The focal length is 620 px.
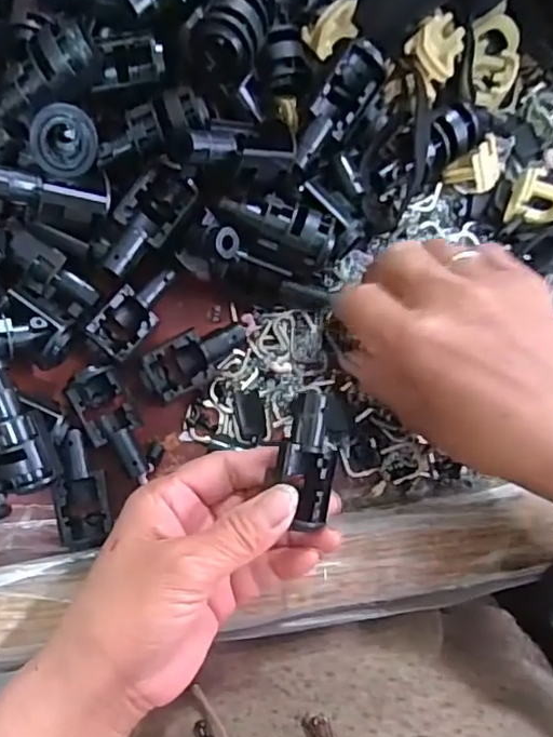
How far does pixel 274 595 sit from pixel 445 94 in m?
0.255

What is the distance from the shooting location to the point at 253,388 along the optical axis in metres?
0.305

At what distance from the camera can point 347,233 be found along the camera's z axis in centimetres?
30.0

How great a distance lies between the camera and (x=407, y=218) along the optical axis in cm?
33.9

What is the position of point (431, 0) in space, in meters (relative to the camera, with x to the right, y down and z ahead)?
(0.063, -0.156, 0.318)

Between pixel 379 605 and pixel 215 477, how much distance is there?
0.365 feet

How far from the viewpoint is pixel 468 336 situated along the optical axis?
246 millimetres

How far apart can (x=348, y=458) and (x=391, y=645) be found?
3.78 inches

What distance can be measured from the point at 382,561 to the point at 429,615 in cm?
5.9

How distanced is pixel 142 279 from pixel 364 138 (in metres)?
0.125

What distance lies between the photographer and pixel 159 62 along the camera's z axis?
28.4cm

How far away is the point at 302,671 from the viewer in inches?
11.10

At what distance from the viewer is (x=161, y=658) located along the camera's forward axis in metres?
0.205

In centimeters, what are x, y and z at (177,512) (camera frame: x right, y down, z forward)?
(-4.1, 5.9, 23.5)

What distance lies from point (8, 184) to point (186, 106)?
83mm

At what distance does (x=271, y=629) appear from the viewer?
278 mm

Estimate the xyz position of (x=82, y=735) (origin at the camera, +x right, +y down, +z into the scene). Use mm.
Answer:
(-71, 134, 196)

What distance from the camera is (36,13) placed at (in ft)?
0.912
